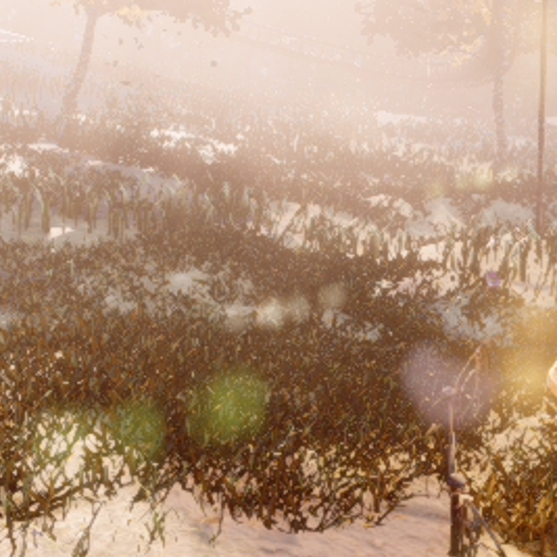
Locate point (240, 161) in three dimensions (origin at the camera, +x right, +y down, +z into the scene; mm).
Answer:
(-1469, -5254, 29997)

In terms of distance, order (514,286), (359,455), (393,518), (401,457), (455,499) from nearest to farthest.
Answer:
1. (455,499)
2. (393,518)
3. (359,455)
4. (401,457)
5. (514,286)

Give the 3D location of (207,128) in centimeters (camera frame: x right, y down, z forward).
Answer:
(-390, -897, 4013)

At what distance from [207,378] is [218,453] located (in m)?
2.00

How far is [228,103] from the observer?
49281mm

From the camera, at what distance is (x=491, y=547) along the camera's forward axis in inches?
242

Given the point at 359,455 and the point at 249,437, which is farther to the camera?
the point at 359,455

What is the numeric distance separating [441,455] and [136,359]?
3.73 meters

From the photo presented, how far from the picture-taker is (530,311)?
13.5 m

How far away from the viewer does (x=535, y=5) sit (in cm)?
3258

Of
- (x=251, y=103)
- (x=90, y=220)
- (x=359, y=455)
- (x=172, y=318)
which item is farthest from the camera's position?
(x=251, y=103)

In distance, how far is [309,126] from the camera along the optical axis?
44230mm

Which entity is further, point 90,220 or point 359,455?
point 90,220

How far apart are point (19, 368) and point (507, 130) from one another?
2610 inches

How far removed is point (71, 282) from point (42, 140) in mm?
19904

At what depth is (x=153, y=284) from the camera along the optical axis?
13.3m

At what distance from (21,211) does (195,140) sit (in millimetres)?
18408

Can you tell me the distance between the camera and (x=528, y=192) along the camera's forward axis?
2760 cm

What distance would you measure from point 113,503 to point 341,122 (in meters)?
42.6

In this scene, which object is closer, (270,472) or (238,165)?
(270,472)

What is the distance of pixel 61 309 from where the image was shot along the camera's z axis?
11214 millimetres

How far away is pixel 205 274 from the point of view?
575 inches

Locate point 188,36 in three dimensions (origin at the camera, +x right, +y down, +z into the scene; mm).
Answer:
(-8572, -24518, 68197)
